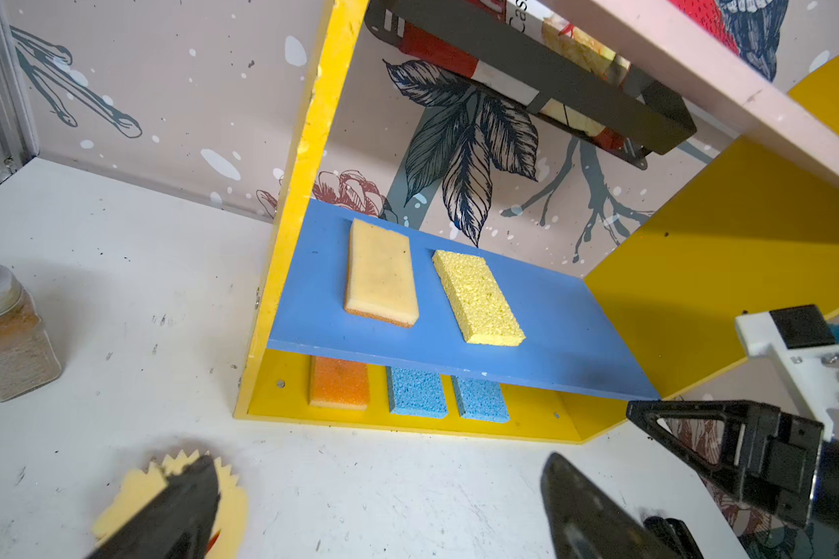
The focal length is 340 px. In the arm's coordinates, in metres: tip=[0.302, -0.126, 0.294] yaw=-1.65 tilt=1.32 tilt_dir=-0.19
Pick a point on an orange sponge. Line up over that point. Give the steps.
Orange sponge: at (338, 378)
Going straight down, the gripper lands: below the image
Gap right in the image ≈ 0.059 m
Gap up in the image ≈ 0.183 m
Image right, in the arm's axes = (cos(yaw), sin(yaw)) = (cos(-1.65), sin(-1.65)) = (-0.079, -0.997)
Image up, in the arm's axes = (-sin(yaw), cos(yaw)) = (0.997, -0.079)
Move = gap right · image right + gap up · image up = 0.059 · (-0.079, -0.997) + 0.183 · (0.997, -0.079) = (0.178, -0.073) m
New position = tip + move = (0.302, -0.126) + (0.178, -0.073) = (0.480, -0.199) m
Length of the move = √(0.178² + (-0.073)²) = 0.192 m
Lined up to begin with (within 0.02 m)? 0.192 ≥ 0.02, so no
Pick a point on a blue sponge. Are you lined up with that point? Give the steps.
Blue sponge: at (417, 399)
Going straight down, the gripper lands: below the image
Gap right in the image ≈ 0.167 m
Gap up in the image ≈ 0.182 m
Image right, in the arm's axes = (cos(yaw), sin(yaw)) = (cos(-1.65), sin(-1.65)) = (-0.079, -0.997)
Image up, in the arm's axes = (-sin(yaw), cos(yaw)) = (0.997, -0.079)
Move = gap right · image right + gap up · image up = 0.167 · (-0.079, -0.997) + 0.182 · (0.997, -0.079) = (0.168, -0.181) m
New position = tip + move = (0.302, -0.126) + (0.168, -0.181) = (0.470, -0.307) m
Length of the move = √(0.168² + (-0.181)²) = 0.247 m
Lined up (within 0.02 m)? 0.247 ≥ 0.02, so no
